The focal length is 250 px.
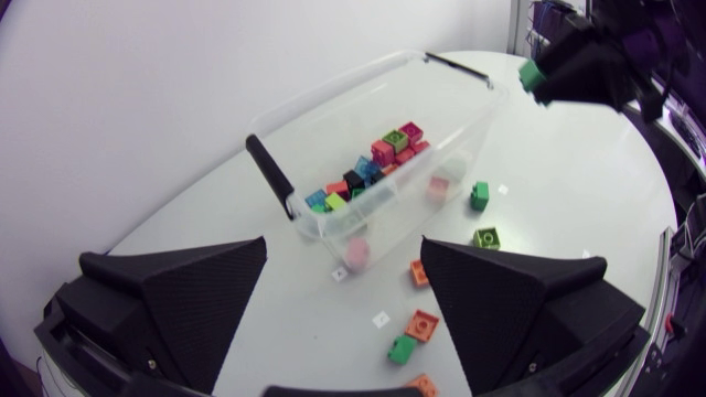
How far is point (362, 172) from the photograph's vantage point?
393mm

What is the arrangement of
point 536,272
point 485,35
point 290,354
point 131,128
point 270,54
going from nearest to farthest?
point 536,272
point 290,354
point 131,128
point 270,54
point 485,35

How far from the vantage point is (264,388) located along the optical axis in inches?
8.71

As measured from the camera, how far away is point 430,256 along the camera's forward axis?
0.096 meters

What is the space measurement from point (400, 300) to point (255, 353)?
0.669 ft

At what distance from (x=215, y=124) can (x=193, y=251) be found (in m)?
0.497

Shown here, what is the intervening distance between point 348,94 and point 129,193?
20.23 inches

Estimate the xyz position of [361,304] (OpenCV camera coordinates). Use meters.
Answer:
(0.023, 0.158, 0.287)

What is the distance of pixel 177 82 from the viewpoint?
380mm

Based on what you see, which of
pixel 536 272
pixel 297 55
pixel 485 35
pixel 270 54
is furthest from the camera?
pixel 485 35

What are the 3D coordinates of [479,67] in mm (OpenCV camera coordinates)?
(429, -352, 644)

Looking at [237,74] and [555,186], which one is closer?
[555,186]

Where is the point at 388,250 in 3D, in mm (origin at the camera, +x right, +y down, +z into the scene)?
(63, 96, 326)

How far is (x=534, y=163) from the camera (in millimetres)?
374

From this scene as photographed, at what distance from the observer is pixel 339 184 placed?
38.0cm

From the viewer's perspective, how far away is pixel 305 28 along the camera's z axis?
0.483 metres

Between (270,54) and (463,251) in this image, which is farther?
(270,54)

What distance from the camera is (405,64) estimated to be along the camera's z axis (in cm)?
35.2

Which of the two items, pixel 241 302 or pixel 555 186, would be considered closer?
pixel 241 302

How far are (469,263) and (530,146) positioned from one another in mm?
491

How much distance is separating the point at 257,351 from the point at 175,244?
0.891 ft

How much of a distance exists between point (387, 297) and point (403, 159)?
212mm

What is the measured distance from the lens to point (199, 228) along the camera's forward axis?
41.4cm
